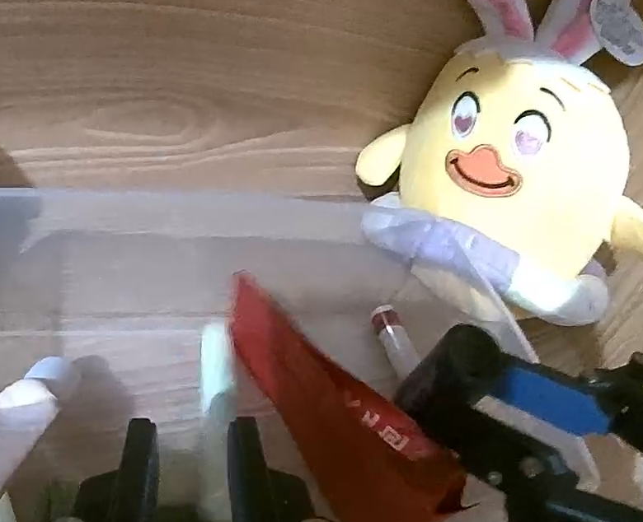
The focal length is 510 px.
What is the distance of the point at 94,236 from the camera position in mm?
199

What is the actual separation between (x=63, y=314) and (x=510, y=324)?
21.6cm

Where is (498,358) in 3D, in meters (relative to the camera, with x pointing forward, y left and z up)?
(0.169, -0.064, -0.032)

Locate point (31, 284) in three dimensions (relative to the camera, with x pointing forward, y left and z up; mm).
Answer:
(206, 133, -9)

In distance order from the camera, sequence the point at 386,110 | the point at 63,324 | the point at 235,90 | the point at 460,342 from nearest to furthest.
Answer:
the point at 460,342
the point at 63,324
the point at 235,90
the point at 386,110

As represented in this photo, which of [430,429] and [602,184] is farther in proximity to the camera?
[602,184]

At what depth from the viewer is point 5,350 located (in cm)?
19.7

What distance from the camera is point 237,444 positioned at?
0.348ft

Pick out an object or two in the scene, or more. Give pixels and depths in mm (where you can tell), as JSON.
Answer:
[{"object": "pale green tube", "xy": [216, 425]}, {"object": "small red-capped vial", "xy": [392, 335], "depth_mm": 277}, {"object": "red packet", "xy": [330, 417], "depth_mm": 188}, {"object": "clear plastic bin", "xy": [116, 219]}, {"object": "yellow bunny-eared plush", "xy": [511, 187], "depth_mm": 272}]

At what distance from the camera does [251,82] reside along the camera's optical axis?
29.5 centimetres

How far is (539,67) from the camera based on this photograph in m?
0.266

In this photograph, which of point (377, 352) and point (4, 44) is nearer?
point (4, 44)

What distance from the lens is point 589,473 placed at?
0.562 feet

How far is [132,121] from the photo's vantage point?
10.73 inches

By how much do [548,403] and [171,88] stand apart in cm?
24.8

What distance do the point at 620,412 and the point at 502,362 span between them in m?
0.050

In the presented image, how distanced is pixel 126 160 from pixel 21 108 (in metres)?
0.074

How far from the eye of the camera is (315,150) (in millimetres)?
356
